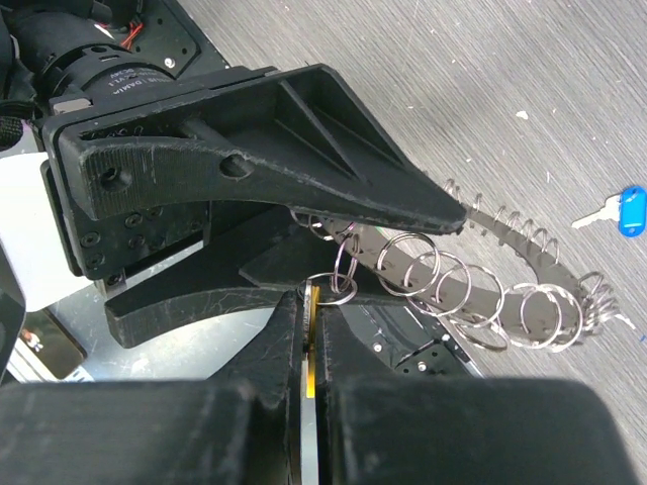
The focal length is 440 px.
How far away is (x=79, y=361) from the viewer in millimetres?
622

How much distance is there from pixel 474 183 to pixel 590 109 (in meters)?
0.120

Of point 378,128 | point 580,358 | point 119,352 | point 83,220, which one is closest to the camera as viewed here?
point 83,220

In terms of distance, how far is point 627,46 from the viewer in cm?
38.3

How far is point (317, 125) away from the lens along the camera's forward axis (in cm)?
15.0

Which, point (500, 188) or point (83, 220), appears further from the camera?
point (500, 188)

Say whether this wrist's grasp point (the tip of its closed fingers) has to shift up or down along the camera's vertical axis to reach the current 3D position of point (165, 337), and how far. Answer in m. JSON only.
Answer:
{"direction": "down", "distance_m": 0.108}

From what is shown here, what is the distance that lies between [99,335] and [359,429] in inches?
26.30

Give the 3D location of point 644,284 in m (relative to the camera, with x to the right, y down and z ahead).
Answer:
(0.318, 0.042, 0.431)

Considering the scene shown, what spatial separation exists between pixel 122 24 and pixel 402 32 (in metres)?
0.294

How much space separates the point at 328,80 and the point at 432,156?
0.993 ft

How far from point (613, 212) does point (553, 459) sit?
472 mm

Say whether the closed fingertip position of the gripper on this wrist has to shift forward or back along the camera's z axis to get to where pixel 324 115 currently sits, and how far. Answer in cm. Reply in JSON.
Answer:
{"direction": "forward", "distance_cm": 2.2}

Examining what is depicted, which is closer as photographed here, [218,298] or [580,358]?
[218,298]

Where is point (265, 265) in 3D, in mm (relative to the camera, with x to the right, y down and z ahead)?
(-23, 9, 170)

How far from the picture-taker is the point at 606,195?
1.373ft

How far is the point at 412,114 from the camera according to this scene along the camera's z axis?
1.443ft

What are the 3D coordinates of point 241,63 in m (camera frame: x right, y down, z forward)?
(-0.088, -0.191, 0.466)

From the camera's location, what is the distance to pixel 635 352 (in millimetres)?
451

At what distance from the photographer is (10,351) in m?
0.138

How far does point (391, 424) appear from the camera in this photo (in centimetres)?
3.2

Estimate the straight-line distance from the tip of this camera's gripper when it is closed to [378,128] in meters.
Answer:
0.068

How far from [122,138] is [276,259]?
0.076 meters

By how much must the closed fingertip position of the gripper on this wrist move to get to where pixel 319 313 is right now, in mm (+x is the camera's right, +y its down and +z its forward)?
(3, -1, -31)

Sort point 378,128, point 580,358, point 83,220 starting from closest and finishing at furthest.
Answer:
point 83,220 → point 378,128 → point 580,358

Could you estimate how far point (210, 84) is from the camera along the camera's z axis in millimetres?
148
